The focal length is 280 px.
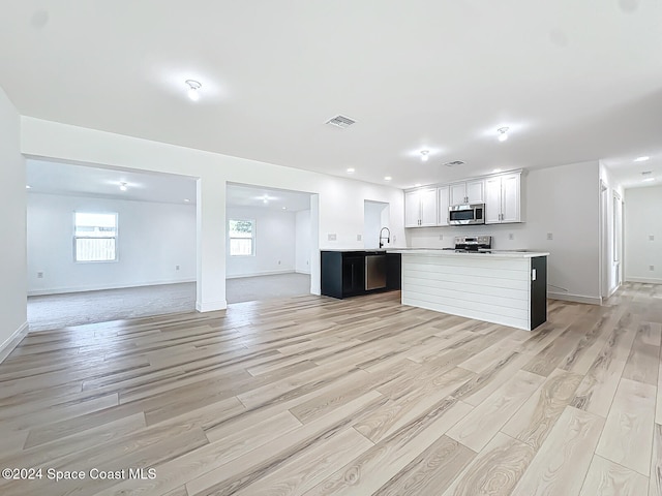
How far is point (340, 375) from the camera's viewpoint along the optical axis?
7.66ft

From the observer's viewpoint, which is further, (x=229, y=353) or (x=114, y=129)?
(x=114, y=129)

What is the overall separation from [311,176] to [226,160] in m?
1.73

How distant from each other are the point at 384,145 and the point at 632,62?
2.52 metres

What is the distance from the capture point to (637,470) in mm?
1361

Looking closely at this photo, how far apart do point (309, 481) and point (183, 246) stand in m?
8.81

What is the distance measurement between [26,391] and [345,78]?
3.55 metres

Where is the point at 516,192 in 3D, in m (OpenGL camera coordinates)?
(3.67, 1.10, -5.59)

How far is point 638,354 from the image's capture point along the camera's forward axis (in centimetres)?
275

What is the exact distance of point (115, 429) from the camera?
1679 mm

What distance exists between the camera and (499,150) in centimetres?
437

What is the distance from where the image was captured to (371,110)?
3068mm

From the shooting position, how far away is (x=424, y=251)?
4.54m

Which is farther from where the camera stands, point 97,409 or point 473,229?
point 473,229

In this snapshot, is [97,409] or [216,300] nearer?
[97,409]

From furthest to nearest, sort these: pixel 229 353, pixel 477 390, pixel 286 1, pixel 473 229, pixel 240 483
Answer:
pixel 473 229 > pixel 229 353 > pixel 477 390 > pixel 286 1 > pixel 240 483

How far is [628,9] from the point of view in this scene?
1.73 metres

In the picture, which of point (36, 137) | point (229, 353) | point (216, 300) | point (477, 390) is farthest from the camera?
point (216, 300)

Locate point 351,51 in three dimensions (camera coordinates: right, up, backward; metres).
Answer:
(0.15, 1.48, -2.13)

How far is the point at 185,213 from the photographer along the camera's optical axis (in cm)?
883

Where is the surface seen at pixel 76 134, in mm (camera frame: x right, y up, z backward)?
(-3205, 1424, -3551)

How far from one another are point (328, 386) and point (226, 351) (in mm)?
1263

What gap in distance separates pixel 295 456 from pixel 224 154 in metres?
4.46
